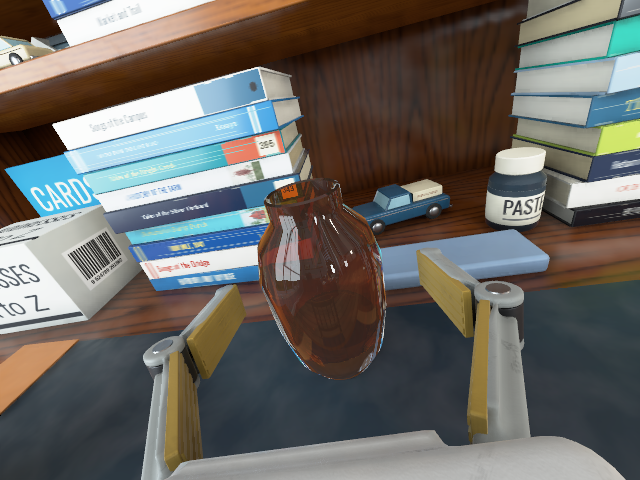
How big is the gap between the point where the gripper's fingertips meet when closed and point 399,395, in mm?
90

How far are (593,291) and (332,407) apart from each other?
233 millimetres

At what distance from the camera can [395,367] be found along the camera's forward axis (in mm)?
197

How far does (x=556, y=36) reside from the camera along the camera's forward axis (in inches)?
11.32

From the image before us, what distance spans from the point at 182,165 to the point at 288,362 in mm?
226

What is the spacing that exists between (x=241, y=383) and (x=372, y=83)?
0.507 m

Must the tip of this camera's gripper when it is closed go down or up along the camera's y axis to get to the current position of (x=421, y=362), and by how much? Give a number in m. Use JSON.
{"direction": "down", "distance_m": 0.060}

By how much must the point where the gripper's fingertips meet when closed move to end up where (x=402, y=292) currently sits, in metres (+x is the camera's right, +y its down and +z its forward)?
(0.080, 0.023, 0.103)

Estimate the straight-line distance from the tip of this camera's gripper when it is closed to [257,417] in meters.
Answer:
0.107

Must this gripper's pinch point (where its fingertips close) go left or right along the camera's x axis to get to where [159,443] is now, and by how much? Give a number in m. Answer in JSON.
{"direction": "left", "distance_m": 0.050}

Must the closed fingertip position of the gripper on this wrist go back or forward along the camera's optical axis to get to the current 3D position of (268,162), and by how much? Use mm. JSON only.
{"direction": "forward", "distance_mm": 109}

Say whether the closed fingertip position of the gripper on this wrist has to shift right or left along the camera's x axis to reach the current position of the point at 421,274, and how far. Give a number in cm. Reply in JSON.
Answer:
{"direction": "right", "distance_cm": 5.9}

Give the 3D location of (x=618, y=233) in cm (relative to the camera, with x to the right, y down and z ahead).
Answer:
(31.8, -0.7, 28.1)

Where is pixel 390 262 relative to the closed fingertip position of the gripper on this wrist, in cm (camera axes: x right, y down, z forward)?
(7.2, -0.7, 11.9)

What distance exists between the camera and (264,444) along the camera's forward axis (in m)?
0.171

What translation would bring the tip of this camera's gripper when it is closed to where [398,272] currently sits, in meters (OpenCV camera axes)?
(0.076, 0.002, 0.101)

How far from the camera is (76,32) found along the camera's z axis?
255 mm

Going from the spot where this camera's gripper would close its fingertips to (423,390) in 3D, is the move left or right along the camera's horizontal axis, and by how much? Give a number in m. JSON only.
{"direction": "right", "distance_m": 0.066}

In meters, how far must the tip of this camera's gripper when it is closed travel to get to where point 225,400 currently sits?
0.125

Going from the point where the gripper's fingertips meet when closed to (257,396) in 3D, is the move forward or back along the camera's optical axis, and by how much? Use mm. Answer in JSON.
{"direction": "forward", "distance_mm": 31}
